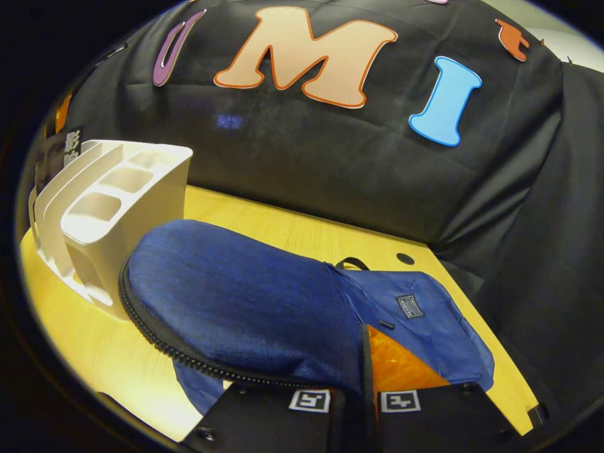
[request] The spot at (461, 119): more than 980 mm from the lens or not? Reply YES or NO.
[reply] NO
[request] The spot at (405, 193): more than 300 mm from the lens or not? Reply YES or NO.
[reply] YES
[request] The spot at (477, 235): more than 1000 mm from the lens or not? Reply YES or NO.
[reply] NO
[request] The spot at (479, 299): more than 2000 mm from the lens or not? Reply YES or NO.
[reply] NO
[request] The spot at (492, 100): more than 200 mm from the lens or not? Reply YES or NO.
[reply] YES
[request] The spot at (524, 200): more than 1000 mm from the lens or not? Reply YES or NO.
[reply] NO
